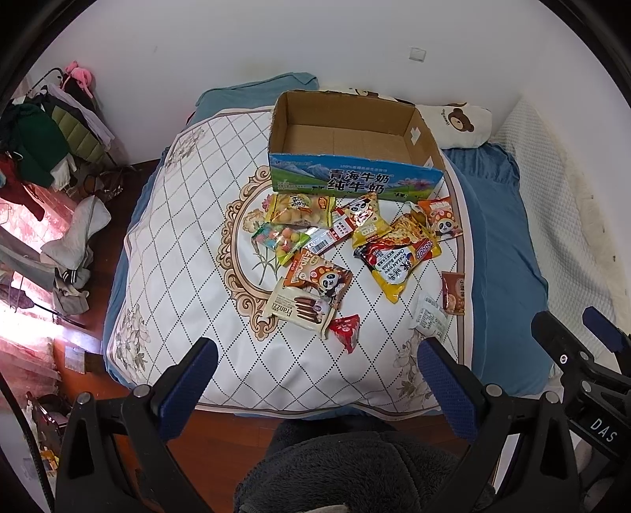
Q1. camera to the yellow noodle packet located at (398, 252) distance pls
Roughly is fine. Tell me briefly.
A1. The camera is 44 centimetres from the yellow noodle packet located at (398, 252).

Q2. please estimate depth for the patterned quilt located at (189, 220)
Roughly is fine. Tell me briefly.
A2. About 48 centimetres.

Q3. Camera distance of the white Franzzi wafer pack located at (299, 308)? Roughly is fine. Tell me briefly.
A3. Roughly 43 centimetres from the viewpoint.

Q4. Is the open cardboard box located at (350, 138) less than 100 centimetres out from the lens?
A4. yes

